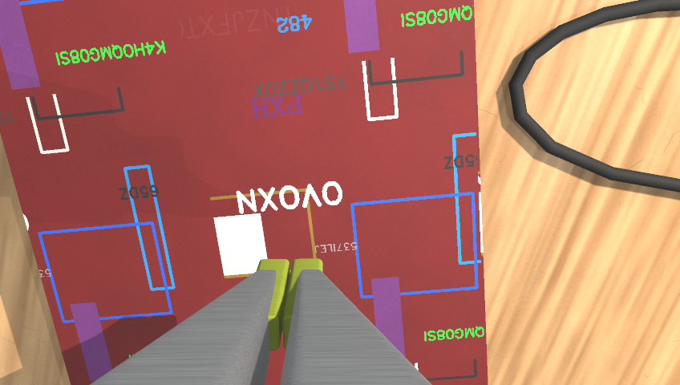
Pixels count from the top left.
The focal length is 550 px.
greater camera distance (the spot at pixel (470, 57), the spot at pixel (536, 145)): spot at pixel (536, 145)
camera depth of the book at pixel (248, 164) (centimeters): 19.4
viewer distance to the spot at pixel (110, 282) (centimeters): 20.8
